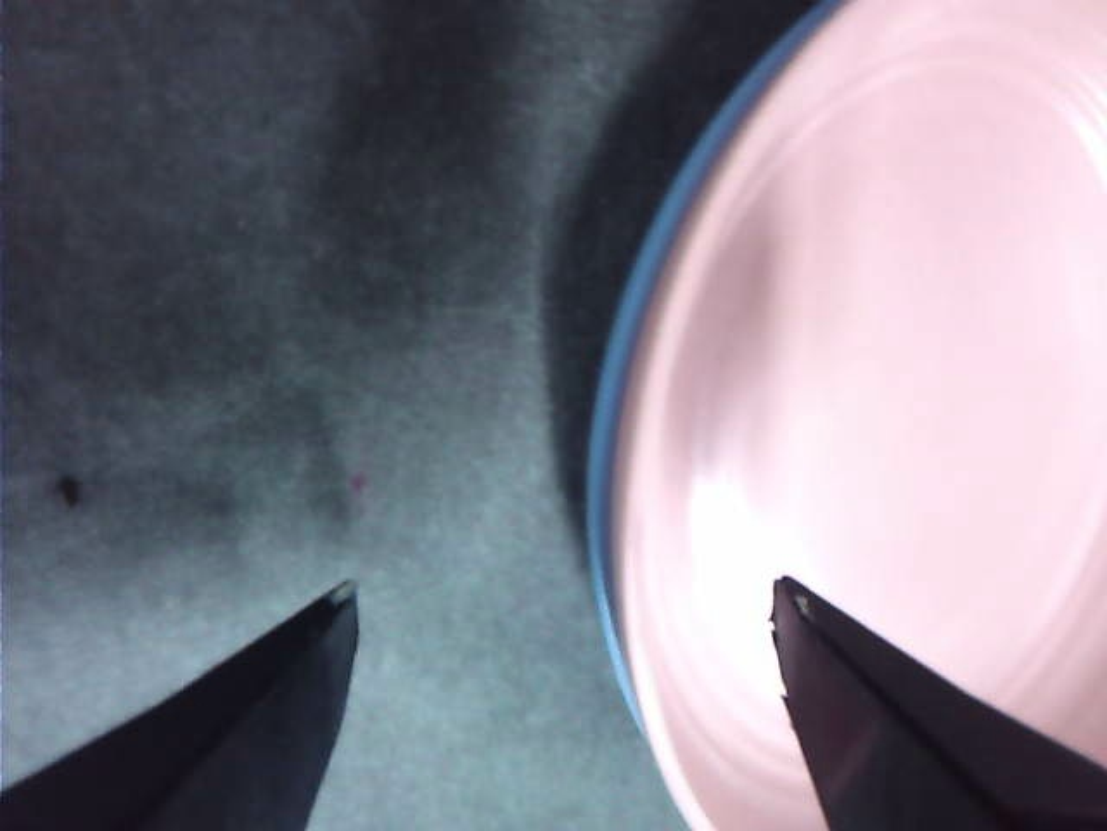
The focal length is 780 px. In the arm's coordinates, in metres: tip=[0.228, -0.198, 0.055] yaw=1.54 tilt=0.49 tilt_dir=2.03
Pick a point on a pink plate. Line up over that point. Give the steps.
Pink plate: pixel (867, 399)
Where the gripper would land: (499, 549)
Offset right in the picture ≈ 0.083 m
Offset up in the picture ≈ 0.026 m
Picture right, in the arm's axes = (cos(yaw), sin(yaw)) = (cos(1.54), sin(1.54)) = (0.031, 1.000)
Picture up, in the arm's axes = (-sin(yaw), cos(yaw)) = (-1.000, 0.031)
Move = offset right * picture right + offset up * picture up = 0.083 * (0.031, 1.000) + 0.026 * (-1.000, 0.031) = (-0.023, 0.084) m
New position = tip + move = (0.228, -0.198) + (-0.023, 0.084) = (0.205, -0.114) m
Distance to move = sqrt((-0.023)^2 + 0.084^2) = 0.087 m
Lined up before the move (within 0.02 m)? 0.087 >= 0.02, so no
